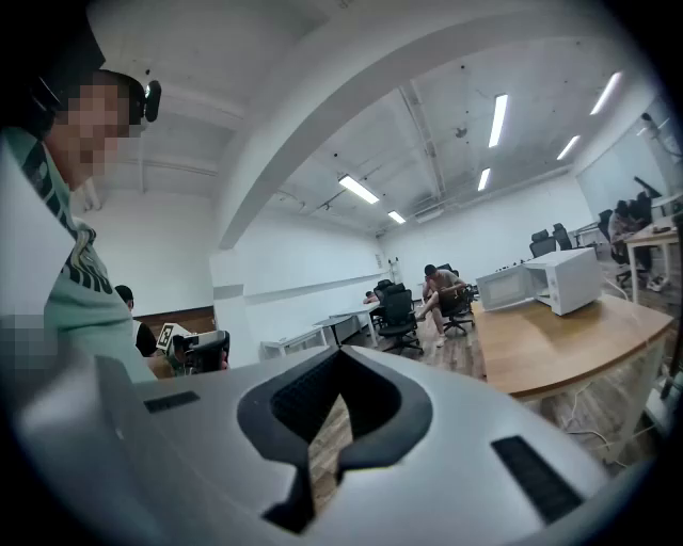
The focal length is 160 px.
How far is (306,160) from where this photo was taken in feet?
7.586

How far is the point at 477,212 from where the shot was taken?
4404mm

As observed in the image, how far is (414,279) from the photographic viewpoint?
591.8 cm

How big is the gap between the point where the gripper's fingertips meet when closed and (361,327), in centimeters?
441.6

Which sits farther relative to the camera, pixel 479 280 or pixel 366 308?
pixel 366 308

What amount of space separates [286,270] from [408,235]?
196.97 inches

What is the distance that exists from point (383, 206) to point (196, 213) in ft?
15.370

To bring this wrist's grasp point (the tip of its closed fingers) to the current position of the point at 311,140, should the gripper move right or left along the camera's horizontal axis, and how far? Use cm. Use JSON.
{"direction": "left", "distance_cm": 19.8}

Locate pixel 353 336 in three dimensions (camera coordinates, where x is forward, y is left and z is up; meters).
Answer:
(3.820, -0.259, -1.673)

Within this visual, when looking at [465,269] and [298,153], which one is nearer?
[298,153]

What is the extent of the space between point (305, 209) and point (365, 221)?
8.030 feet

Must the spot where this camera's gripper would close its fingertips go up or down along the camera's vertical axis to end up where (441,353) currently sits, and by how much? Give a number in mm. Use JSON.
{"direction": "down", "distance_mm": 1079}

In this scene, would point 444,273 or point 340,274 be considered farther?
point 340,274

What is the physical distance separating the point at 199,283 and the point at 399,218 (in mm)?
4910

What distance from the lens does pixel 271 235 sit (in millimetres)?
2841

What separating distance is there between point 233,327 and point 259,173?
6.204 ft

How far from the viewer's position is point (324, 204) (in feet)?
10.449

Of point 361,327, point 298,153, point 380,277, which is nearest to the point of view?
point 298,153

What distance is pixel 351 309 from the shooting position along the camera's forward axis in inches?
137.93

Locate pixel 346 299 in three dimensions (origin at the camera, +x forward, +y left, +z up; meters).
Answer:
(4.027, -0.076, -0.760)

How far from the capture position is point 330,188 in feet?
10.454

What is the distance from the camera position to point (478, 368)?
1.214 m

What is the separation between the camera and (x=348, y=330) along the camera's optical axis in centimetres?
378.6

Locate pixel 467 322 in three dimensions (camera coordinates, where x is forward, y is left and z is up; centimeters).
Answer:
(240.8, -224.7, -96.6)

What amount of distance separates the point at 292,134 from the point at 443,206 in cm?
556.7

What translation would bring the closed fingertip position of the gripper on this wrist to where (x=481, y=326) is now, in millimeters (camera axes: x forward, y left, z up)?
(622, -802, -279)

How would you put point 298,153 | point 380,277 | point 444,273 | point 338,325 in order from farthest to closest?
point 380,277 → point 338,325 → point 444,273 → point 298,153
